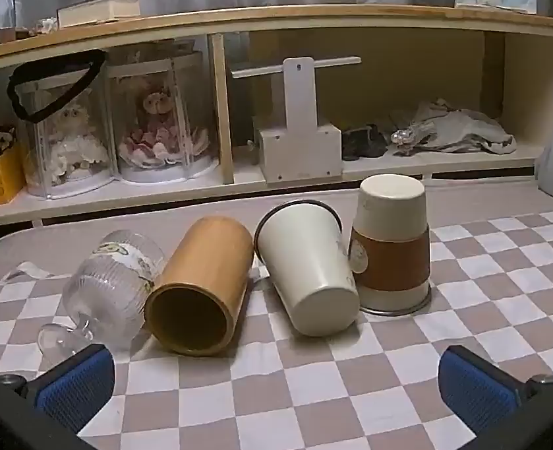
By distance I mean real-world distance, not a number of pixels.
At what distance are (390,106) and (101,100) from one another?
2.028ft

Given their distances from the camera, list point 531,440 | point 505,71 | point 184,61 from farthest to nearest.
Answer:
point 505,71, point 184,61, point 531,440

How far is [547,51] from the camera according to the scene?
2.949 feet

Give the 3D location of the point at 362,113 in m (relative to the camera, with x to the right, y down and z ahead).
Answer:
(0.189, -0.245, 1.059)

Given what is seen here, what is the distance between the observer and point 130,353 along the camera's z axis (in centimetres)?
38.9

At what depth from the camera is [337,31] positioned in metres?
0.988

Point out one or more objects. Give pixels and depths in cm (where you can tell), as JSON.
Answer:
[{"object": "cream tumbler", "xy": [308, 264], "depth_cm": 39.6}, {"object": "tan cylinder cup", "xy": [198, 293]}, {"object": "brown sleeve", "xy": [393, 248], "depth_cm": 40.1}, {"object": "wooden shelf", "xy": [277, 16], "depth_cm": 71.9}, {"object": "checked cloth", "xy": [277, 386], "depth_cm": 34.9}, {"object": "clear ribbed stemmed glass", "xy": [109, 288]}]

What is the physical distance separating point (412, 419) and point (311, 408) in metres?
0.071

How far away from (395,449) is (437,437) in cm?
3.1

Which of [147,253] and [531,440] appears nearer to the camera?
[531,440]

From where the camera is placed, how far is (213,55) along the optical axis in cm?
73.9

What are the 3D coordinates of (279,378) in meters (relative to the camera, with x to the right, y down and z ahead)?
(0.002, 0.114, 0.357)

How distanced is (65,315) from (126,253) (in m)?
0.103

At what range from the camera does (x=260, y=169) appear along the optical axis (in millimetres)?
867

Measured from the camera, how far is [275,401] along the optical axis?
0.335 m

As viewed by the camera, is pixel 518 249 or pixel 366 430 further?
pixel 518 249

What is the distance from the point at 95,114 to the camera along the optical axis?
85.1 cm

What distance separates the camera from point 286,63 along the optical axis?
0.746 meters
